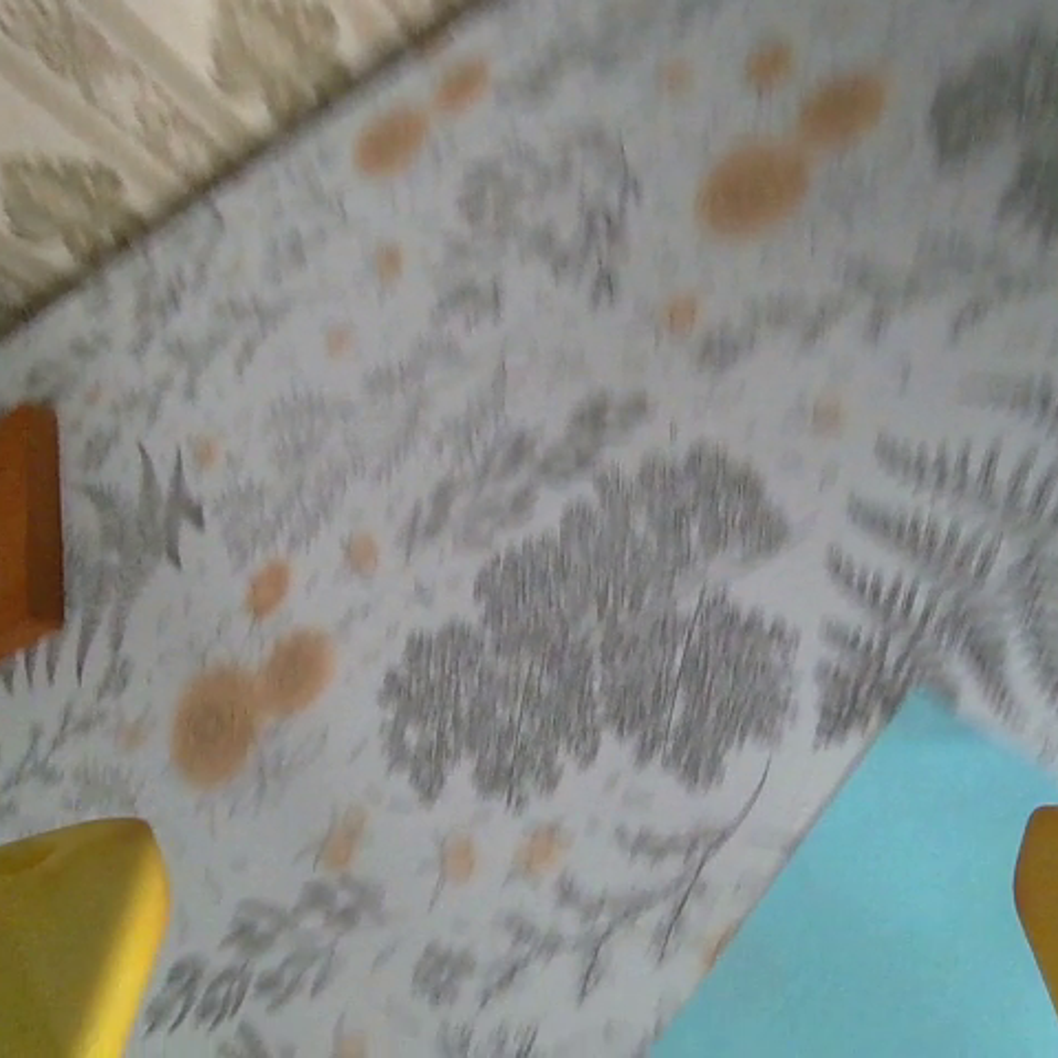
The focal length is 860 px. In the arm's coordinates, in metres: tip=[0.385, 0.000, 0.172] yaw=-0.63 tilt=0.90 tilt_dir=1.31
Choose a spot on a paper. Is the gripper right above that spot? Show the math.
Paper: at (880, 948)
Where the gripper would land: (837, 858)
Gap right in the picture ~ 0.007 m
Gap up in the picture ~ -0.022 m
Picture right, in the arm's axes = (cos(yaw), sin(yaw)) = (cos(-0.63), sin(-0.63)) = (0.808, -0.589)
Picture up, in the arm's axes = (-sin(yaw), cos(yaw)) = (0.589, 0.808)
Move = gap right * picture right + gap up * picture up = 0.007 * (0.808, -0.589) + (-0.022) * (0.589, 0.808) = (-0.007, -0.022) m
New position = tip + move = (0.385, 0.000) + (-0.007, -0.022) = (0.378, -0.022) m
Length of the move = sqrt((-0.007)**2 + (-0.022)**2) = 0.023 m
Lined up (within 0.02 m)? 0.023 >= 0.02, so no
